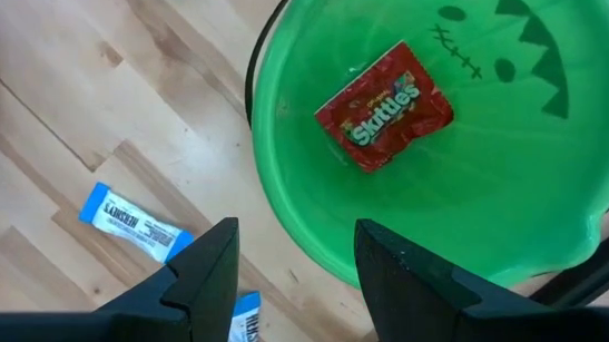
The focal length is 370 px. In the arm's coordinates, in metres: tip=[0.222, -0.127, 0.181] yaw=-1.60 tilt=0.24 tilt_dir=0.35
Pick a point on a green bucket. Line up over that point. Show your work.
Green bucket: at (497, 202)
Where the gripper would land: (306, 195)
Offset right in the picture ≈ 0.110 m
Offset up in the picture ≈ -0.010 m
Picture right, in the arm's axes = (cos(yaw), sin(yaw)) = (cos(-1.60), sin(-1.60)) = (-0.029, -1.000)
Picture up, in the arm's axes = (-sin(yaw), cos(yaw)) = (1.000, -0.029)
Move = offset right × picture right + offset up × picture up = 0.110 × (-0.029, -1.000) + (-0.010) × (1.000, -0.029) = (-0.013, -0.110) m
New position = tip + move = (0.222, -0.127) + (-0.013, -0.110) = (0.209, -0.237) m
Length of the move = √((-0.013)² + (-0.110)²) = 0.111 m
Already lined up (within 0.02 m)? 0.111 ≥ 0.02, so no
